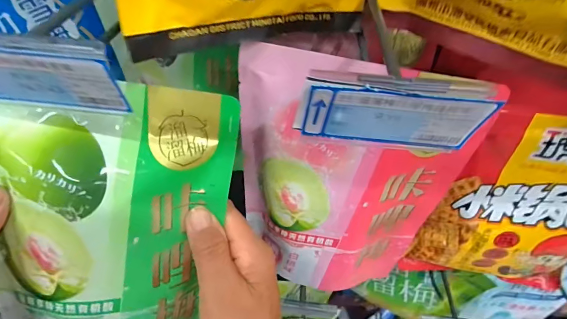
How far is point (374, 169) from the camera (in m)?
0.251
